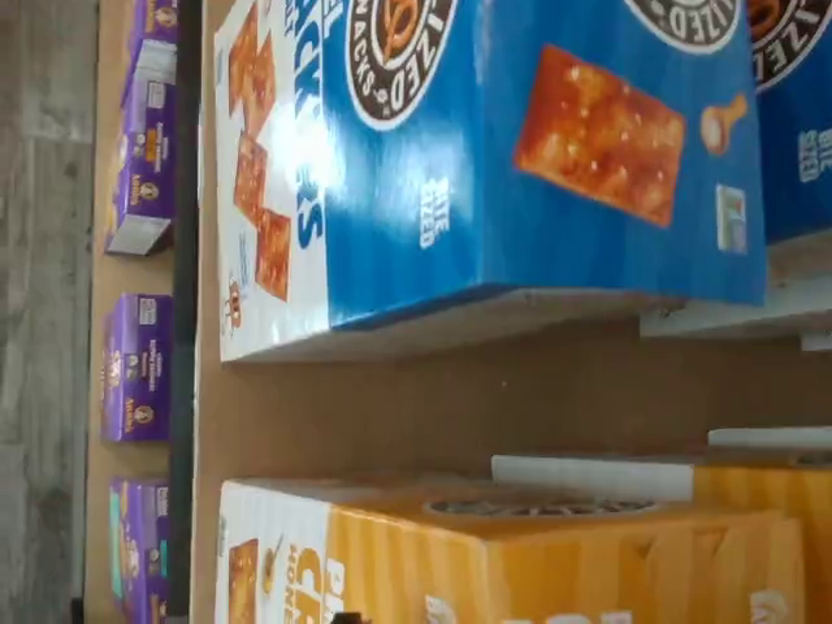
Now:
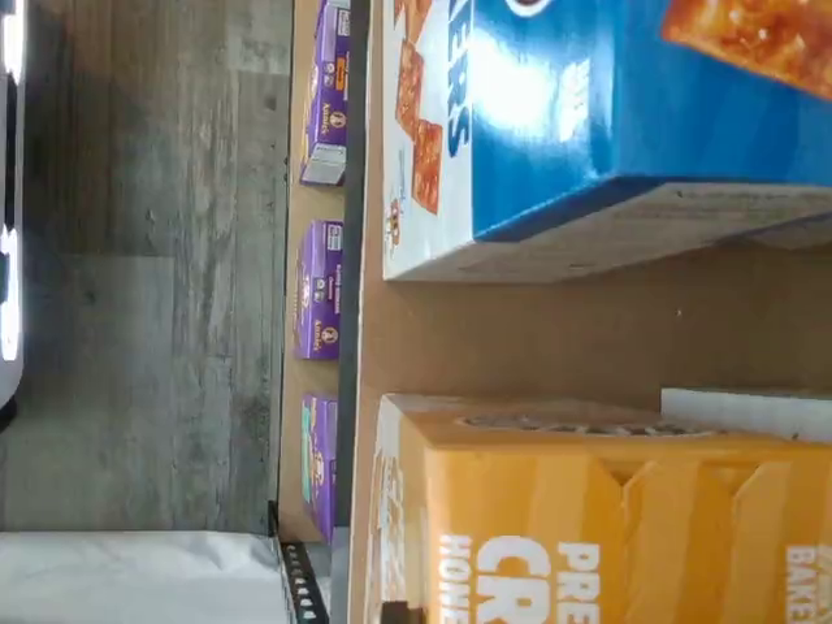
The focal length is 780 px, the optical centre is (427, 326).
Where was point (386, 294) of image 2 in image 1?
[224, 377]
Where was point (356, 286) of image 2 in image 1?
[191, 370]
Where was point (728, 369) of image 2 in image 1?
[549, 434]
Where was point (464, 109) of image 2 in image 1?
[316, 206]
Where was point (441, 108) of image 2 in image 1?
[288, 201]
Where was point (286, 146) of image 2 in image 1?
[89, 215]
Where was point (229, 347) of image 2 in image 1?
[23, 433]
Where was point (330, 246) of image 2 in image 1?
[143, 320]
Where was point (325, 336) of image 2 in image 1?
[138, 415]
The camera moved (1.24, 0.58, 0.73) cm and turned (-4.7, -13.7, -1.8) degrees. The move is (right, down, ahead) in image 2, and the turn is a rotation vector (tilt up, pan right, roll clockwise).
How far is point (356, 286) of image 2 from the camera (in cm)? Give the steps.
Same point in image 1: (191, 370)
Lens distortion: small
With the camera's turn undone = (191, 370) rotated by (4.7, 13.7, 1.8) degrees = (384, 301)
Shift in x = 384 - 356 = 28 px
Pixels from centre = 384 - 427 = -43 px
Depth = (focal length * move right - pixels from centre * move ahead) / shift = (780 * 1.24 - (-43) * 0.73) / 28 = (967.2 - (-31.39)) / 28 = 998.59 / 28 = 35.7 cm
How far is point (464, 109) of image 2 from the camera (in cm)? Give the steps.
Same point in image 1: (316, 206)
Lens distortion: small
With the camera's turn undone = (316, 206) rotated by (4.7, 13.7, 1.8) degrees = (508, 139)
Shift in x = 508 - 464 = 44 px
Pixels from centre = 508 - 427 = 81 px
Depth = (focal length * move right - pixels from centre * move ahead) / shift = (780 * 1.24 - 81 * 0.73) / 44 = (967.2 - 59.13) / 44 = 908.07 / 44 = 20.6 cm
